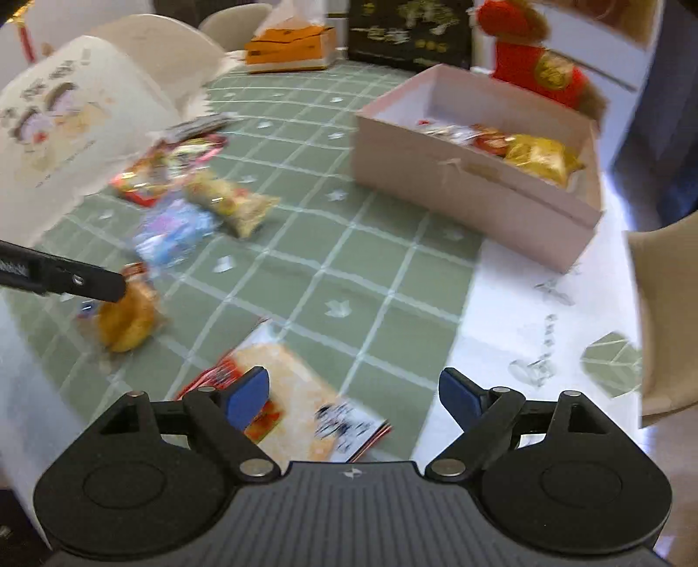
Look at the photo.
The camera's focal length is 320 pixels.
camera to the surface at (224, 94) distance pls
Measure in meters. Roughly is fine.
0.44
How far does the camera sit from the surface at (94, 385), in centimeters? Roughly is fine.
18
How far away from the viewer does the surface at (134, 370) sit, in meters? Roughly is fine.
0.19
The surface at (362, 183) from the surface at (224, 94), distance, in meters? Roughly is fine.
0.36
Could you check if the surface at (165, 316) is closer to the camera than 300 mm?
Yep.
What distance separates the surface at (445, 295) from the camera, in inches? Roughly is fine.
8
